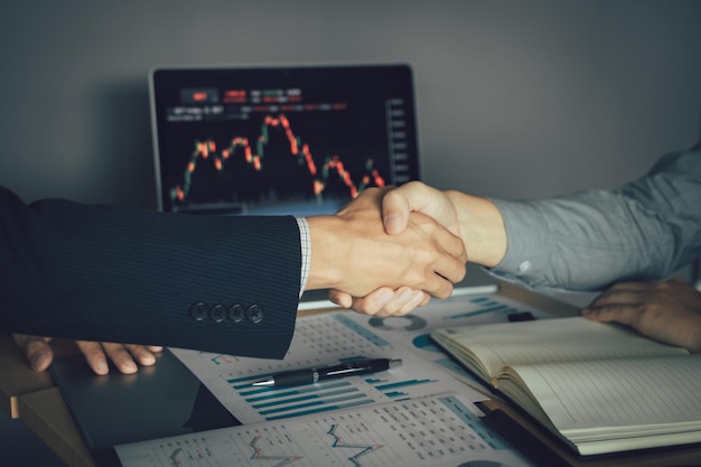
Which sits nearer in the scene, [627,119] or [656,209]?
[656,209]

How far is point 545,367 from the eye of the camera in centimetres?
77

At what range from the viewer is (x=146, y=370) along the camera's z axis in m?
0.88

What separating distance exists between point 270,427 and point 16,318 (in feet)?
0.97

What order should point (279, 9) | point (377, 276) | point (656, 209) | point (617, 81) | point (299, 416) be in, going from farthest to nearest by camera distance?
point (617, 81), point (279, 9), point (656, 209), point (377, 276), point (299, 416)

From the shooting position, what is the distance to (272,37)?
1.67m

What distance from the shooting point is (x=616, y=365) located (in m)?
0.78

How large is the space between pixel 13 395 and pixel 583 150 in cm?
169

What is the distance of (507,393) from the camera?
76cm

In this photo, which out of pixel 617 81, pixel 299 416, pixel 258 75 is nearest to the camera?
pixel 299 416

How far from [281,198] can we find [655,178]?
71cm

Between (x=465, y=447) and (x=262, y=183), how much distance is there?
2.92 ft

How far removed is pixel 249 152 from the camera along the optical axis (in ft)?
4.66

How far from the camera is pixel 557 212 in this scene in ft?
3.80

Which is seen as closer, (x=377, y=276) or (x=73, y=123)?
(x=377, y=276)

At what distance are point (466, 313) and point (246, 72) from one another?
2.19 ft

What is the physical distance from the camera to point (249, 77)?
4.62ft

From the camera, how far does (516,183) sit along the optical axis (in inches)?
77.6

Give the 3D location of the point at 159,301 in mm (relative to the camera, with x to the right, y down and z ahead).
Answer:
(-210, 75, 760)

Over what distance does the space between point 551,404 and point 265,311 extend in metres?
0.33

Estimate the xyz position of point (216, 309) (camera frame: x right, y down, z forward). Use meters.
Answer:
(-0.15, 0.09, 0.78)

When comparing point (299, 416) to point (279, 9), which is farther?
point (279, 9)

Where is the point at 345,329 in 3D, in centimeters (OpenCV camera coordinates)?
(-1, 14, 104)
